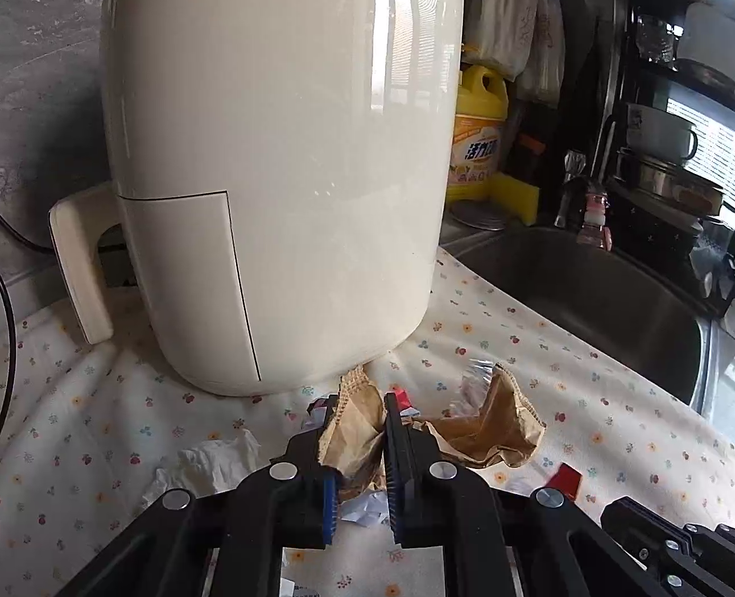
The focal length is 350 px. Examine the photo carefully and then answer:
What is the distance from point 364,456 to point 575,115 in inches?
25.92

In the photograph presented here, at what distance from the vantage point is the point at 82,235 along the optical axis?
0.16 metres

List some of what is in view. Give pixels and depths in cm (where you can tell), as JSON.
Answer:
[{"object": "cream air fryer", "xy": [273, 168], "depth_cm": 12.8}, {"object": "dish rack", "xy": [690, 141]}, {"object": "crumpled brown paper bag", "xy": [479, 430], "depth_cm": 14.2}]

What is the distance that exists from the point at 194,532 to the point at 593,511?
0.20 meters

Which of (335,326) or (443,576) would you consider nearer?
(443,576)

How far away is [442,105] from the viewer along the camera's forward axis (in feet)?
0.53

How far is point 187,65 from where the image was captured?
94 mm

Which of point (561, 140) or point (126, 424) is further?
point (561, 140)

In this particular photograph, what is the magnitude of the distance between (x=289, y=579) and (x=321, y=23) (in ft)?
0.77

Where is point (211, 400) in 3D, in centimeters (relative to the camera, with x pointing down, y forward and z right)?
(6.3, 19.6, -9.7)

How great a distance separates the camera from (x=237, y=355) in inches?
6.82

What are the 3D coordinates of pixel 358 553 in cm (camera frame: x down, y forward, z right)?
(11.9, 13.2, -0.4)

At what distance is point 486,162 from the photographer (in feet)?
1.56

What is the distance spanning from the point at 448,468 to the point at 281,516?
41mm

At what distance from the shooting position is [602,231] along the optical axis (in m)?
0.36

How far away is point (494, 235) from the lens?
439 mm

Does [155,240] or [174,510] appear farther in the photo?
[155,240]

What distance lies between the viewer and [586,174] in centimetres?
41.8
